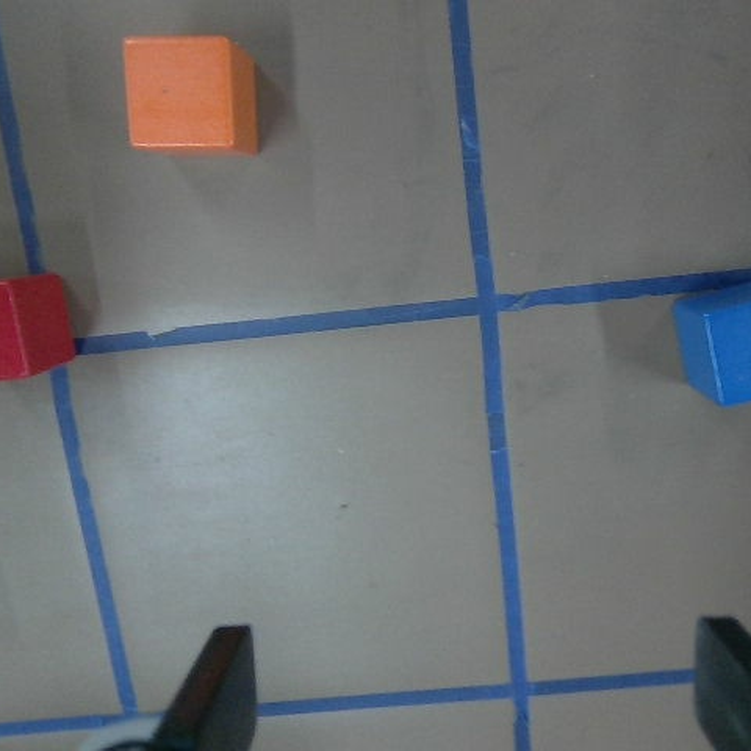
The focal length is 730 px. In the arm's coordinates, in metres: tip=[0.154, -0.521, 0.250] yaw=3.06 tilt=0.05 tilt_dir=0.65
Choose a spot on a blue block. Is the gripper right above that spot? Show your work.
Blue block: pixel (748, 348)
Where the gripper would land: (453, 413)
Error right in the image ≈ 0.142 m
Error up in the image ≈ 0.039 m
Image right, in the arm's axes = (cos(yaw), sin(yaw)) = (cos(3.06), sin(3.06)) = (-0.997, 0.082)
Image up, in the arm's axes = (-sin(yaw), cos(yaw)) = (-0.082, -0.997)
Move = error right · image right + error up · image up = 0.142 · (-0.997, 0.082) + 0.039 · (-0.082, -0.997) = (-0.145, -0.027) m
Target = tip + move = (0.154, -0.521) + (-0.145, -0.027) = (0.009, -0.548) m
Distance to move = √((-0.145)² + (-0.027)²) = 0.147 m
Lined up (within 0.02 m)? 0.147 ≥ 0.02, so no
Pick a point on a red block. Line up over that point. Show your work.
Red block: pixel (3, 329)
Where the gripper would land: (453, 413)
Error right in the image ≈ -0.221 m
Error up in the image ≈ 0.058 m
Image right, in the arm's axes = (cos(yaw), sin(yaw)) = (cos(3.06), sin(3.06)) = (-0.997, 0.082)
Image up, in the arm's axes = (-sin(yaw), cos(yaw)) = (-0.082, -0.997)
Move = error right · image right + error up · image up = -0.221 · (-0.997, 0.082) + 0.058 · (-0.082, -0.997) = (0.216, -0.076) m
Target = tip + move = (0.154, -0.521) + (0.216, -0.076) = (0.370, -0.597) m
Distance to move = √(0.216² + (-0.076)²) = 0.229 m
Already lined up (within 0.02 m)? 0.229 ≥ 0.02, so no
